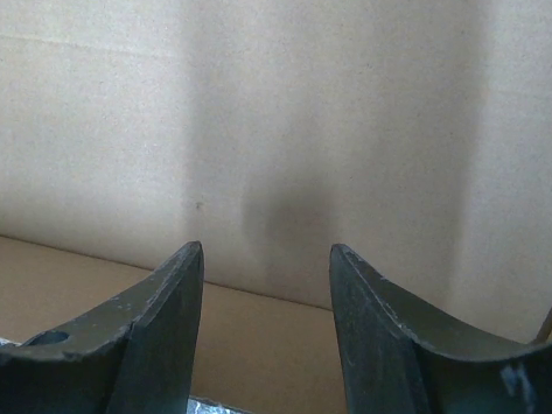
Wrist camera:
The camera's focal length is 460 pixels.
range to the box seen at (267, 85) from gripper tips	5.9 centimeters.
